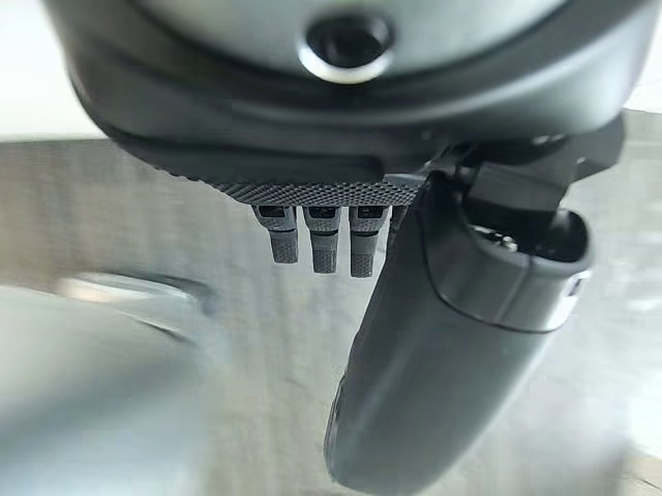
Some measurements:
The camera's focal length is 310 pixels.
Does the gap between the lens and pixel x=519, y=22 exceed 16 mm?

yes

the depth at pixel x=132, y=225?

~557 mm

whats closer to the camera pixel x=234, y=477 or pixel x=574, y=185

pixel x=234, y=477

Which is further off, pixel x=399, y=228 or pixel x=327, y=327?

pixel x=327, y=327

